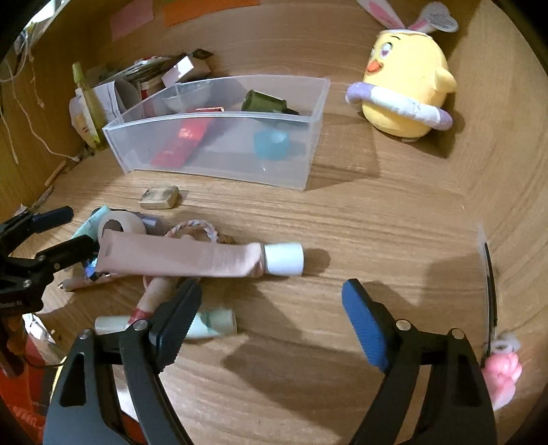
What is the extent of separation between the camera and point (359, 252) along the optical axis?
147mm

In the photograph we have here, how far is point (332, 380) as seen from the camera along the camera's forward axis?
9.4 centimetres

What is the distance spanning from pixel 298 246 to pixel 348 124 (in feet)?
0.83

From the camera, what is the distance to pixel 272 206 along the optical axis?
7.12 inches

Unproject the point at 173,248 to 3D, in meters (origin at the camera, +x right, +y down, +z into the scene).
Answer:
(-0.060, 0.013, 0.122)

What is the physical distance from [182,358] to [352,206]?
0.18 meters

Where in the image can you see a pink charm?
[500, 373]

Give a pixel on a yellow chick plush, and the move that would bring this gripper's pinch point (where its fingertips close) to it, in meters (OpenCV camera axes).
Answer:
(408,92), offset (0.163, -0.196, 0.044)

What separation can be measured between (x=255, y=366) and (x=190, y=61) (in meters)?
0.44

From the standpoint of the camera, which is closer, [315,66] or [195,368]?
[195,368]

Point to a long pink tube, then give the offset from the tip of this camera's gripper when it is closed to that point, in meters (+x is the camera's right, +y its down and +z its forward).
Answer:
(178, 257), offset (-0.056, -0.019, -0.011)

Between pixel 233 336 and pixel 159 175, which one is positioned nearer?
pixel 233 336

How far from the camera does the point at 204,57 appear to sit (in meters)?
0.31

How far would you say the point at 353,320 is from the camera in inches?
3.61

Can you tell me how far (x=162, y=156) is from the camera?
0.678 feet

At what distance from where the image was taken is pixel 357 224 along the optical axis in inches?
6.43

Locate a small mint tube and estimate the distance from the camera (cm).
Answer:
(212, 322), 10.7 cm

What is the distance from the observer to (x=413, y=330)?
0.06 m

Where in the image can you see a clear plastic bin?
(219,151)

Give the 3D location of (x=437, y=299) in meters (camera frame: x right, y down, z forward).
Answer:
(0.125, 0.053, 0.114)

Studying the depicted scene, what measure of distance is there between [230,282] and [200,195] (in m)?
0.10

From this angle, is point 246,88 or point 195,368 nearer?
point 195,368
